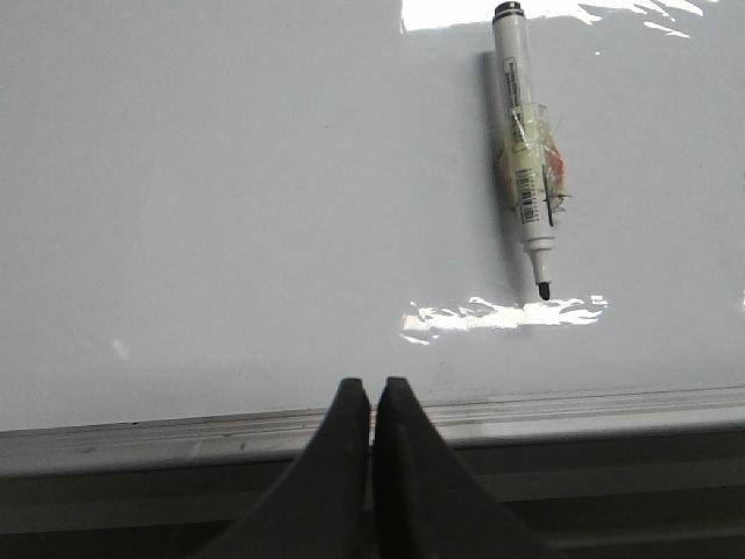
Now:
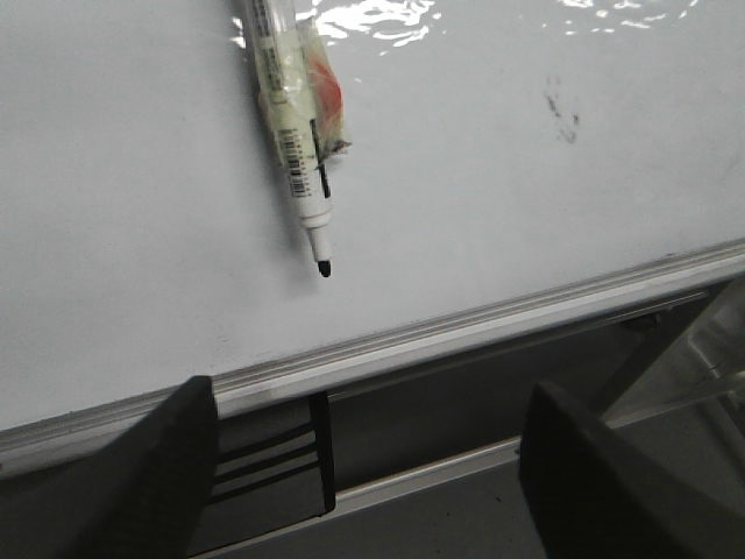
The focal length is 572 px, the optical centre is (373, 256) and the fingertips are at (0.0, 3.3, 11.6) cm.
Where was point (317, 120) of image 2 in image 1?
[546, 168]
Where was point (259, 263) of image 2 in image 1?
[482, 301]
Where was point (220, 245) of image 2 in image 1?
[453, 278]
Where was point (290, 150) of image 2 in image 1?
[524, 185]
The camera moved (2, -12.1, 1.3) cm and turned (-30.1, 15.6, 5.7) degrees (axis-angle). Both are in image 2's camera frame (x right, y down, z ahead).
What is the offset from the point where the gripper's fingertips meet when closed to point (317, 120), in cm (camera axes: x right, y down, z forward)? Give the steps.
In image 1: (546, 168)
Lens distortion: small
With the camera's turn undone = (546, 168) rotated by (30.1, -15.6, -5.7) degrees = (376, -205)
Disparity in y = -205 - 120 = -325 px
Pixels from centre = -205 - 256 = -461 px
Depth = (focal length * move down - pixels from centre * move ahead) / disparity = (572 * (-12.1) - (-461) * 1.3) / (-325) = (-6921.2 - (-599.3)) / (-325) = -6321.9 / (-325) = 19.5 cm
Right of the camera = (x - centre x) * depth / focal length = (317 - 373) * 19.5 / 572 = -1.9 cm
Down from the camera = (y - centre y) * depth / focal length = (120 - 256) * 19.5 / 572 = -4.6 cm
From the fingertips = (right, down, depth) - fingertips = (-1.9, -4.6, 19.5) - (0.0, 3.3, 11.6) = (-1.9, -7.9, 7.9) cm
Between the fingers? no
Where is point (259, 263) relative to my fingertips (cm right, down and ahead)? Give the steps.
In image 1: (482, 301)
Lens distortion: small
With the camera's turn undone = (482, 301) rotated by (30.1, -15.6, -5.7) degrees = (312, -22)
Disparity in y = -22 - 263 = -285 px
Pixels from centre = -22 - 256 = -278 px
Depth = (focal length * move down - pixels from centre * move ahead) / disparity = (572 * (-12.1) - (-278) * 1.3) / (-285) = (-6921.2 - (-361.4)) / (-285) = -6559.8 / (-285) = 23.0 cm
Right of the camera = (x - centre x) * depth / focal length = (259 - 373) * 23.0 / 572 = -4.6 cm
Down from the camera = (y - centre y) * depth / focal length = (263 - 256) * 23.0 / 572 = 0.3 cm
From the fingertips = (right, down, depth) - fingertips = (-4.6, 0.3, 23.0) - (0.0, 3.3, 11.6) = (-4.6, -3.0, 11.4) cm
Between the fingers? no
